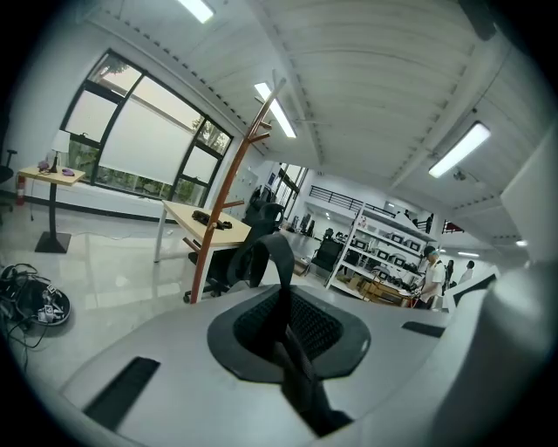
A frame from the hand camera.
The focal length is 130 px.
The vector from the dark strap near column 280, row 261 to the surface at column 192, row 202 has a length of 3.73 metres.
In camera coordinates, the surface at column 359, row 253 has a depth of 2.43 metres.
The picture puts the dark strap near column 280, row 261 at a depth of 0.10 metres.
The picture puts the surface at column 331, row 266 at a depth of 2.60 metres.
